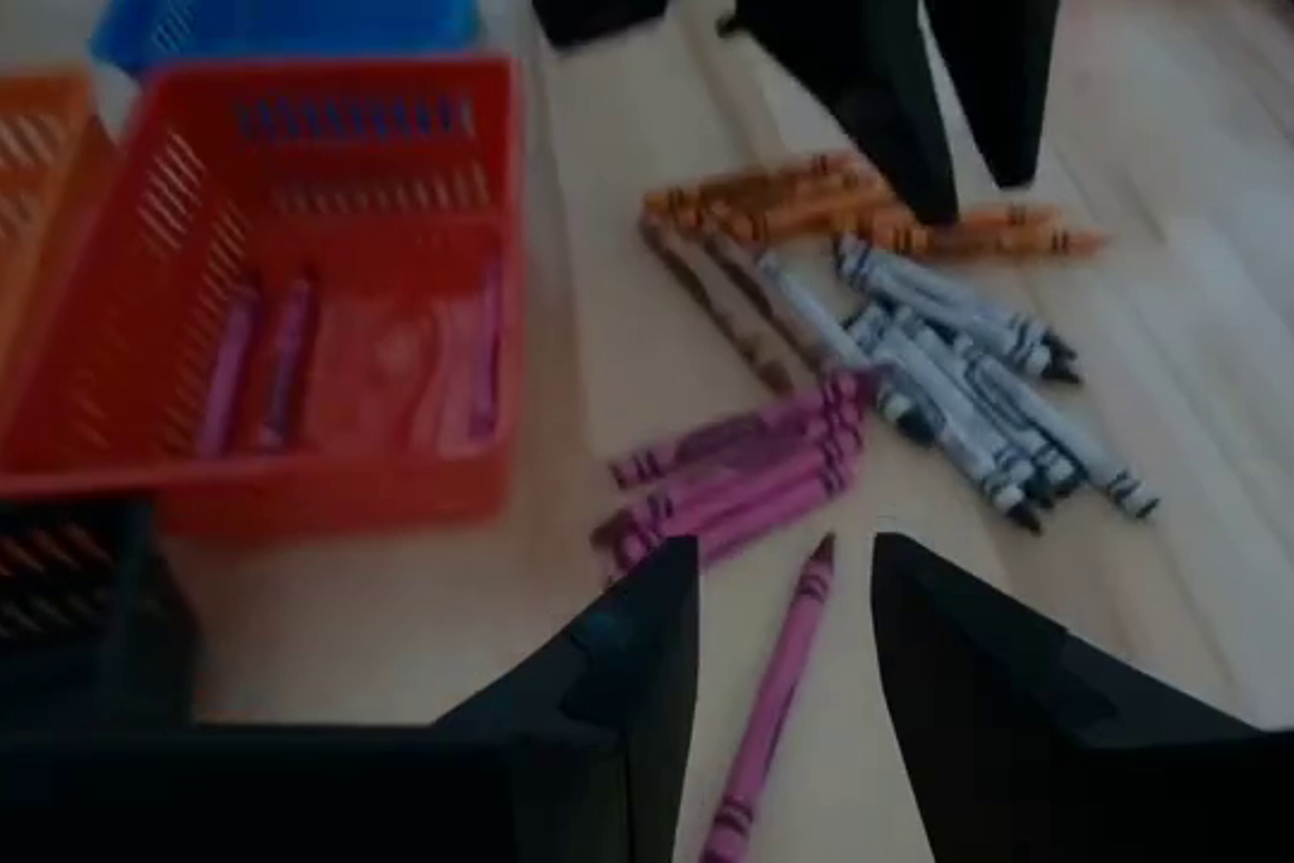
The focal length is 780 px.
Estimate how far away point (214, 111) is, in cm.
24.3
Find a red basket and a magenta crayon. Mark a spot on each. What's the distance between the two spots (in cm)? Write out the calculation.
Red basket: pixel (329, 171), depth ≈ 26.4 cm
Magenta crayon: pixel (660, 459), depth ≈ 22.9 cm
Gap in the image plane ≈ 15.1 cm
Depth gap = 26.4 - 22.9 = 3.5 cm
Total distance = √(gap in the image plane² + depth gap²) = √(15.1² + 3.5²) = 15.5 cm
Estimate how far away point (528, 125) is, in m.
0.317
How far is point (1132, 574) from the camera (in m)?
0.222
